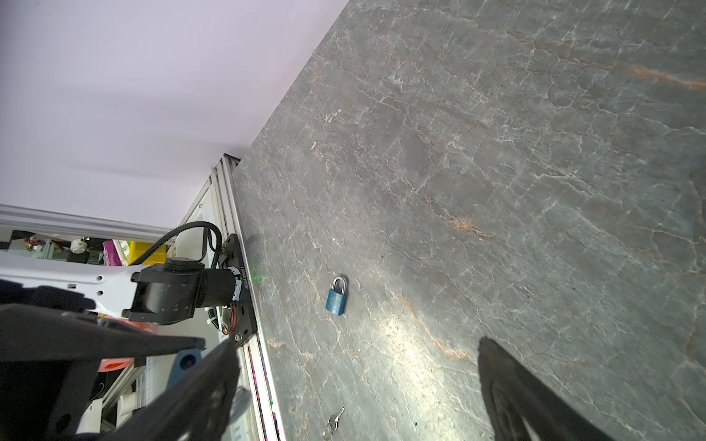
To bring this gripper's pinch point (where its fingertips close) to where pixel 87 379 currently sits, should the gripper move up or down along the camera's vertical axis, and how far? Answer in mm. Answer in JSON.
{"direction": "down", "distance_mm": 36}

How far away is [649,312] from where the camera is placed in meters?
0.165

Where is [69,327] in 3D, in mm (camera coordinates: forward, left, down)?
(111, 130, 49)

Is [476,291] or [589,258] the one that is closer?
[589,258]

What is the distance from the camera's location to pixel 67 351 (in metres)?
0.110

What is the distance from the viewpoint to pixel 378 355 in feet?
0.905

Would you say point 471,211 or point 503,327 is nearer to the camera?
point 503,327

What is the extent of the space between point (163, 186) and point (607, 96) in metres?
0.811

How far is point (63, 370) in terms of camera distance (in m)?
0.123

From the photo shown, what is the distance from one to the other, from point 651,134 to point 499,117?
105mm

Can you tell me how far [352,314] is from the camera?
0.307 metres

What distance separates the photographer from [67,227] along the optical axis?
0.555m

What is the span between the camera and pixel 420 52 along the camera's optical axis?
320mm

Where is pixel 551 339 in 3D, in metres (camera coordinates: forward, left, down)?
(0.192, -0.151, 0.093)

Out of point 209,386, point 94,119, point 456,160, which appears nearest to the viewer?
point 209,386

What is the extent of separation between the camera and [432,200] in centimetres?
27.2

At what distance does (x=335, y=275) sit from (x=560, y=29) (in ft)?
1.114

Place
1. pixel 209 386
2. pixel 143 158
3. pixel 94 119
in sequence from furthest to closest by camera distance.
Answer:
pixel 143 158 → pixel 94 119 → pixel 209 386

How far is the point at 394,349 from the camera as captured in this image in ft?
0.874

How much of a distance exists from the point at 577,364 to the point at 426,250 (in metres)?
0.138

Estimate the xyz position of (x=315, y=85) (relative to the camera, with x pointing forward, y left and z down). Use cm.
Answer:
(44.8, 7.6, -21.5)

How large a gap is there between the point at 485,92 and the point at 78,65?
616 millimetres

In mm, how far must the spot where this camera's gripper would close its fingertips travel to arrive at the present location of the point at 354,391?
239

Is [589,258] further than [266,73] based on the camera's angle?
No

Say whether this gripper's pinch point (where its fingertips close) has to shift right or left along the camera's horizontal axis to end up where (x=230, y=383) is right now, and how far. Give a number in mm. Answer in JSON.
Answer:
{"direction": "left", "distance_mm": 45}

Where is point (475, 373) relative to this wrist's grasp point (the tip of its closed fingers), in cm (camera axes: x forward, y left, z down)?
(12.3, -10.5, 8.3)

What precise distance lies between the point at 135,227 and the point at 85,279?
40.2cm
